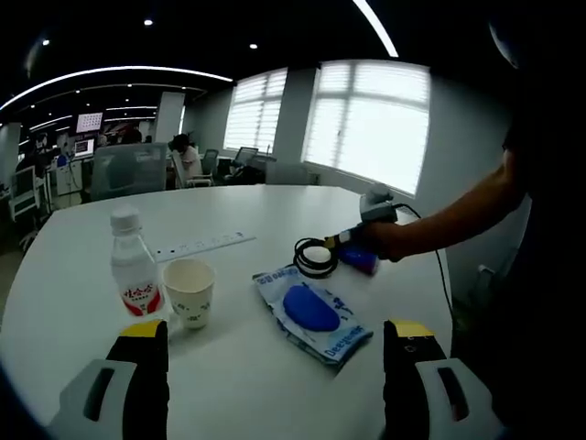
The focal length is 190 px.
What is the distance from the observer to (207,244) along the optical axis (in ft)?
1.429

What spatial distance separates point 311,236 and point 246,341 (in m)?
0.367

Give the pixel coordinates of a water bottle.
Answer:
[134, 275]

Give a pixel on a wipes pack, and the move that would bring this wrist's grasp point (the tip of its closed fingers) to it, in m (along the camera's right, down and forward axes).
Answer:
[312,310], offset (0.044, 0.075, 0.158)

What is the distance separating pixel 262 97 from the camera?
118.16 inches

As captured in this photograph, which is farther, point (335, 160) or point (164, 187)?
point (335, 160)

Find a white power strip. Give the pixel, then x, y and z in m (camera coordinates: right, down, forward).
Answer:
(205,244), at (-0.192, 0.034, 0.434)

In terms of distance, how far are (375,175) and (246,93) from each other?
3147mm

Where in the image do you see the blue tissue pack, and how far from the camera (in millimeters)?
[360,260], 435 millimeters

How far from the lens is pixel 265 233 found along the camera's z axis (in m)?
0.528

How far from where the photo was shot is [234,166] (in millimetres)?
2823

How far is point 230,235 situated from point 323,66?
115.46 inches

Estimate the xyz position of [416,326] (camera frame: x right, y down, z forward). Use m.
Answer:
(0.070, 0.052, 0.077)

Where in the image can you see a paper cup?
(189,291)

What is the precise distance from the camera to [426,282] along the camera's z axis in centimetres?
39.5

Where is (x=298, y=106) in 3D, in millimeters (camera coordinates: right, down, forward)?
(180, -1854, 2492)

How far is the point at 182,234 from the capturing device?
0.459 m

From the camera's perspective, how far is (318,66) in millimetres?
2045

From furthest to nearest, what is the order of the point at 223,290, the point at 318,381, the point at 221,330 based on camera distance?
the point at 223,290 > the point at 221,330 > the point at 318,381

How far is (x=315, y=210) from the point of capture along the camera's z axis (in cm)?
77.6

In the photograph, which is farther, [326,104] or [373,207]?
[326,104]

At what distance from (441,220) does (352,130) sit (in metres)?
2.290

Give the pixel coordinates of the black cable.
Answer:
(315, 259)
